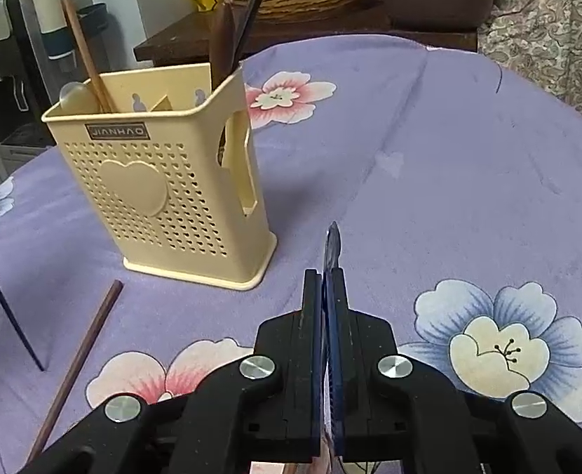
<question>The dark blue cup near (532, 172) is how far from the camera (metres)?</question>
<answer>The camera can't see the dark blue cup from here.</answer>
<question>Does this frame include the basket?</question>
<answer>Yes</answer>
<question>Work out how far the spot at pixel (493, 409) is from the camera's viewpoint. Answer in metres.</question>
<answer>I'd estimate 0.074 m.</answer>
